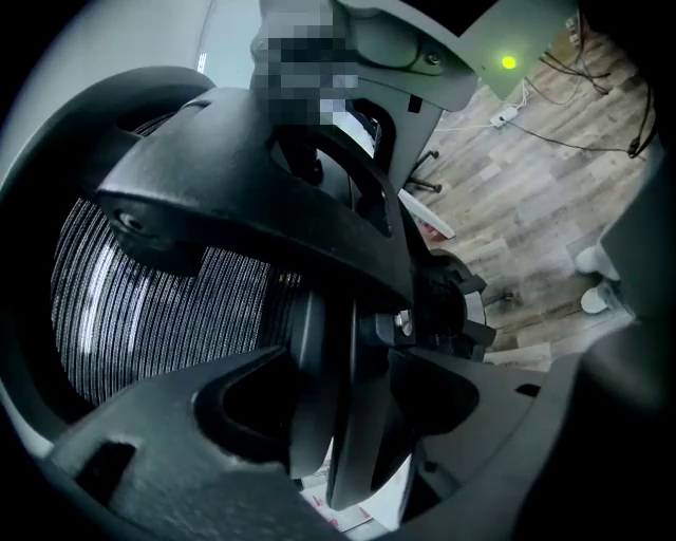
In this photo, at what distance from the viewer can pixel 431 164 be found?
122.1cm

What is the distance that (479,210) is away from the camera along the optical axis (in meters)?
0.826

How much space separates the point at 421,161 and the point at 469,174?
50.7 cm

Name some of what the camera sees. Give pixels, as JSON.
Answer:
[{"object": "dark frame bar", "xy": [364, 412]}]

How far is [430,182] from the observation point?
3.996 feet

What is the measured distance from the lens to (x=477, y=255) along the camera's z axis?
813mm

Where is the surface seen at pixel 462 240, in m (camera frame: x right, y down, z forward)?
(0.858, -0.226, 0.925)

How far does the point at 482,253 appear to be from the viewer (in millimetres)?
790

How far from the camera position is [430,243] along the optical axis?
1.152 metres

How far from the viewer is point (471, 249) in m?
0.857

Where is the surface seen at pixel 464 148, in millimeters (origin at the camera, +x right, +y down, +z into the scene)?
(1058, -1044, 915)

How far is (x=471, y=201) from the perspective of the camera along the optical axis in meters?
0.877
